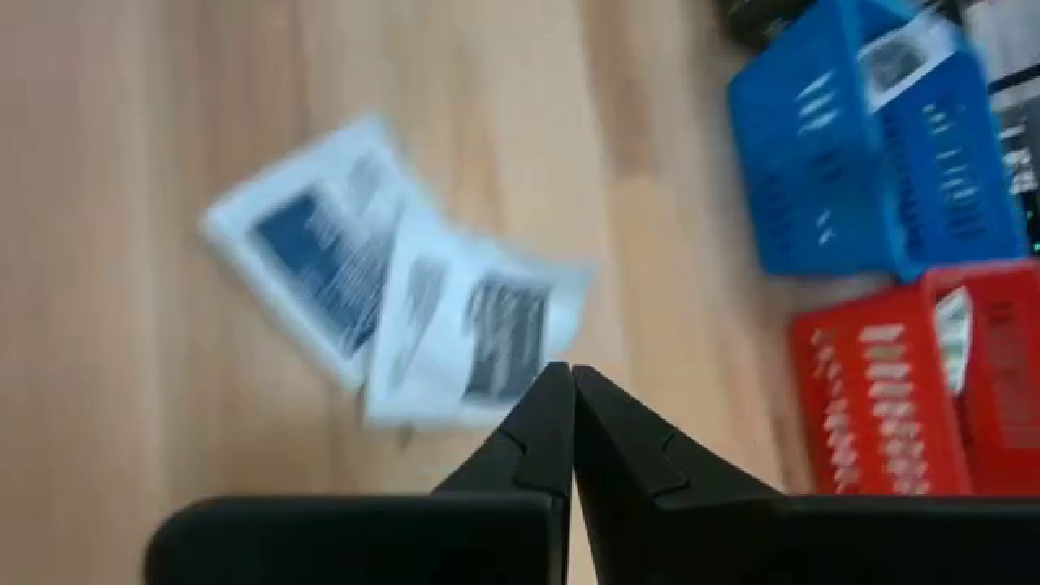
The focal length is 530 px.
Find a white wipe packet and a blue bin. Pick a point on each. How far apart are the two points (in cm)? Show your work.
White wipe packet: pixel (301, 226), depth ≈ 12.6 cm
Blue bin: pixel (879, 189), depth ≈ 17.9 cm
Difference in the image plane ≈ 17.6 cm
Depth difference = 17.9 − 12.6 = 5.3 cm
Distance = √(difference in the image plane² + depth difference²) = √(17.6² + 5.3²) = 18.4 cm
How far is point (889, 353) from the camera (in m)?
0.19
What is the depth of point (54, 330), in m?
0.10
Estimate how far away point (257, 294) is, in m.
0.12
